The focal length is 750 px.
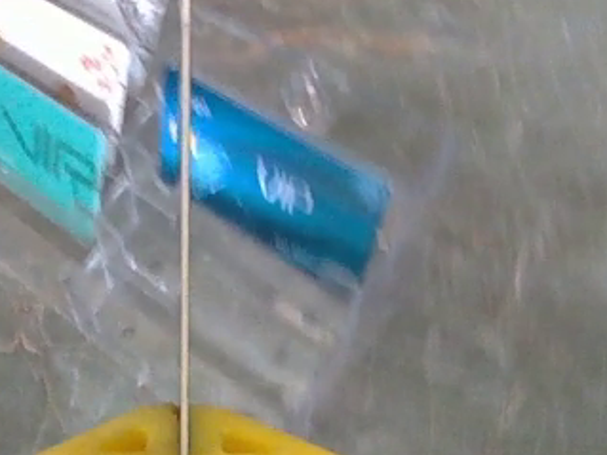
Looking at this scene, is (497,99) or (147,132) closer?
(147,132)

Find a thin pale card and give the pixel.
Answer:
(185,208)

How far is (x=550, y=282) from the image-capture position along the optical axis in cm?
30.7

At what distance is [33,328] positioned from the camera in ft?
1.002

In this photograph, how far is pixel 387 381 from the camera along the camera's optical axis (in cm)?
29.2

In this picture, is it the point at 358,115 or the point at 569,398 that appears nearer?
the point at 569,398

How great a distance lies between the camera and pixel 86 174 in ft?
0.904

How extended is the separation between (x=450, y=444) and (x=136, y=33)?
0.187 m

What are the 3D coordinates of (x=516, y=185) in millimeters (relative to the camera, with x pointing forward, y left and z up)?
(327, -88, 18)

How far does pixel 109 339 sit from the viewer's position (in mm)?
302

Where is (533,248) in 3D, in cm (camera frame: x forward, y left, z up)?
(31.4, -9.0, -0.8)

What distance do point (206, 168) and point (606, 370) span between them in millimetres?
162

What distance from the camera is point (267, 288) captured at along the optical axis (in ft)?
1.011

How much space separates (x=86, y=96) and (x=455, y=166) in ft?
0.526

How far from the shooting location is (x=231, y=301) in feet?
1.007

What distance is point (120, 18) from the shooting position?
267 millimetres

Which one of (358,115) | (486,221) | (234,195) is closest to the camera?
(234,195)

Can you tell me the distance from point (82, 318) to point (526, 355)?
0.174 metres
